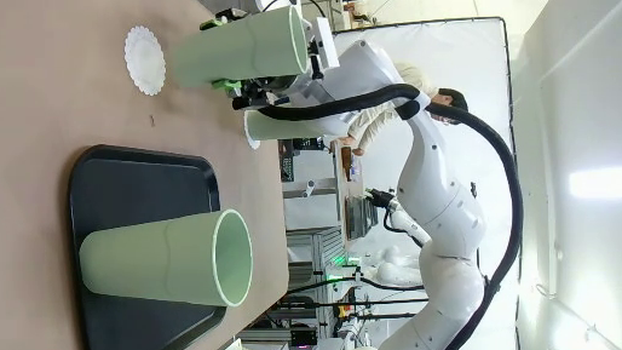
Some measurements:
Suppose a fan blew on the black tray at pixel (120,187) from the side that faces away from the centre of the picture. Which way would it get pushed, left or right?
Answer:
right
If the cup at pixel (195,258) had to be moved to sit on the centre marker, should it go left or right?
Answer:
right
